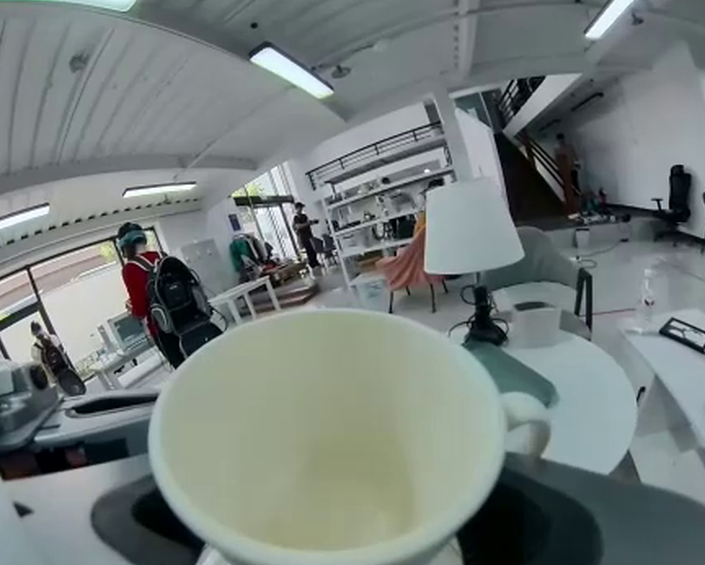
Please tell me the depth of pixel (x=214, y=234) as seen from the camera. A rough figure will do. around 15 ft
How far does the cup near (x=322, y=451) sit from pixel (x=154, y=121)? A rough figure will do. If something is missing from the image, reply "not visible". around 11 ft
